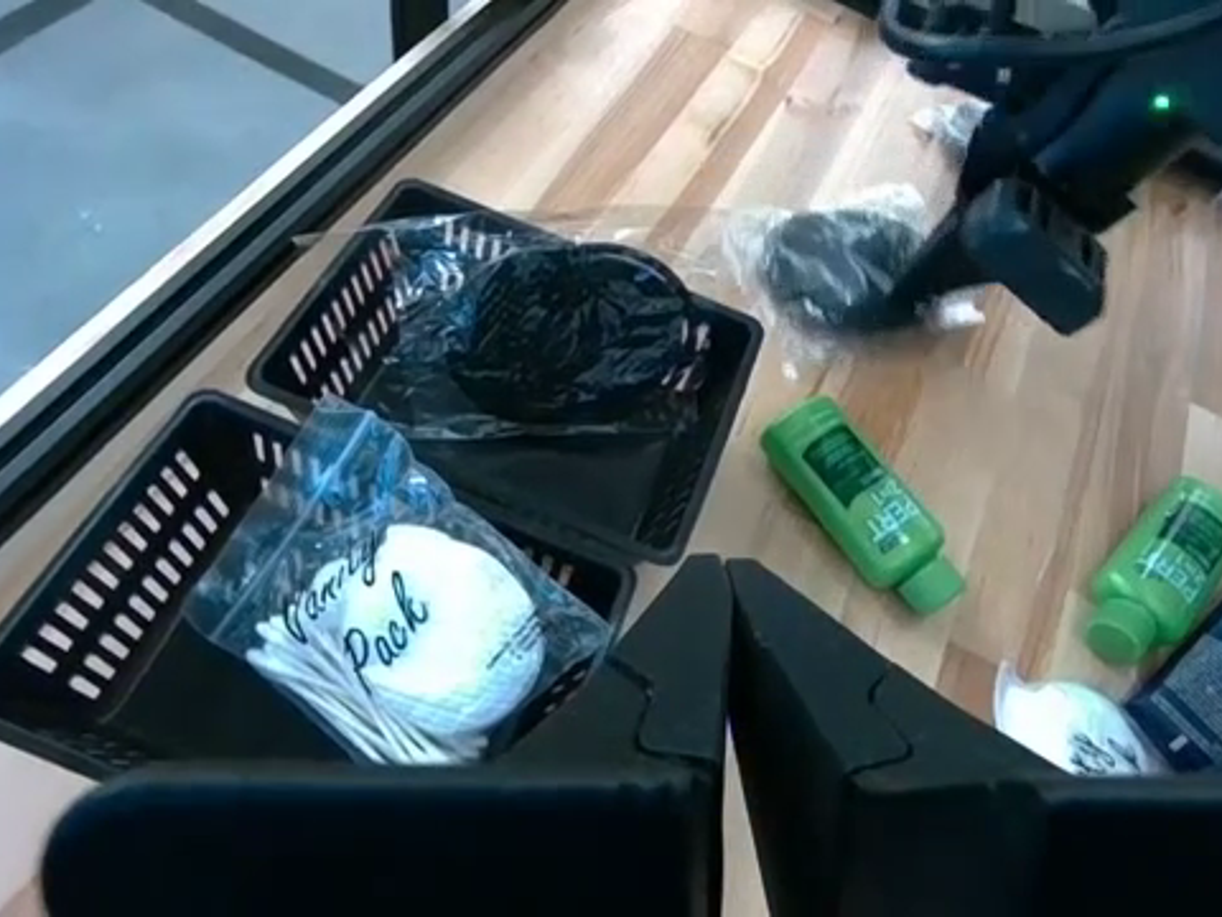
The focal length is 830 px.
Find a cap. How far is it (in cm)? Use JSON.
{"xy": [1123, 632], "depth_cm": 32.6}
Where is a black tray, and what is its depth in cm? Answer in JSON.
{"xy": [614, 487], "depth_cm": 33.1}
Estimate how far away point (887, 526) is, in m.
0.322
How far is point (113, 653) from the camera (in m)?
0.254
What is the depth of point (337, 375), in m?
0.316
